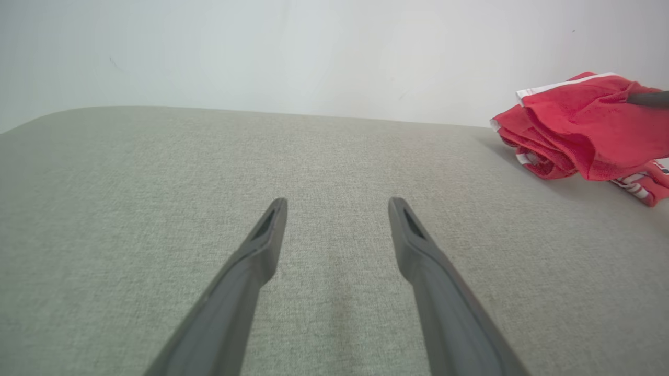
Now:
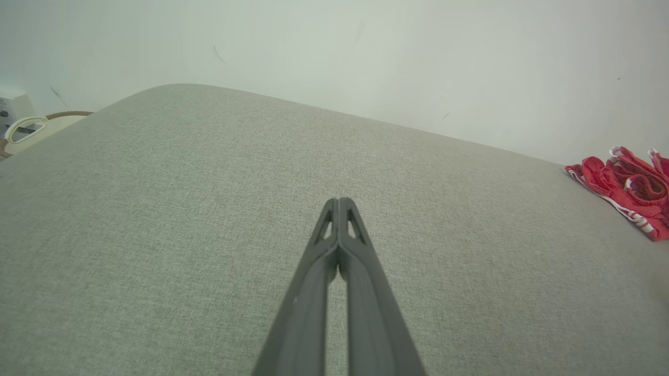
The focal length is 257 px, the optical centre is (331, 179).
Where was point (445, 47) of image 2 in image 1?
[387, 21]
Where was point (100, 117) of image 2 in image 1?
out of view
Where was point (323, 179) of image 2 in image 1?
[244, 221]
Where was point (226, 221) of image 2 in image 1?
[77, 335]
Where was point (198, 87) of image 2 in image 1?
[84, 112]
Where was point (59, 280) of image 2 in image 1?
out of view
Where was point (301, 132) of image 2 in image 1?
[216, 152]
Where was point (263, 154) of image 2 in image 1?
[153, 199]
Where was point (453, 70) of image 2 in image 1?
[400, 46]
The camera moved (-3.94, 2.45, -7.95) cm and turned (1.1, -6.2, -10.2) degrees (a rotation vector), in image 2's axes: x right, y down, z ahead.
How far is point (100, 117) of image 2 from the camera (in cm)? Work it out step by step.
In image 1: out of view, so can't triangulate
Depth by eye ≈ 31.8 cm
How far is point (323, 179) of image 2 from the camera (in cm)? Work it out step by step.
In image 1: (244, 221)
Lens distortion: small
With the camera's turn undone = (244, 221) rotated by (-1.1, 6.2, 10.2) degrees = (267, 211)
Disparity in x = 267 − 323 = -56 px
Pixels from centre = 267 − 331 = -64 px
Depth = (focal length × move right − pixels from centre × move ahead) ÷ disparity = (257 × (-3.94) − (-64) × (-7.95)) ÷ (-56) = (-1012.58 − 508.8) ÷ (-56) = -1521.38 ÷ (-56) = 27.2 cm
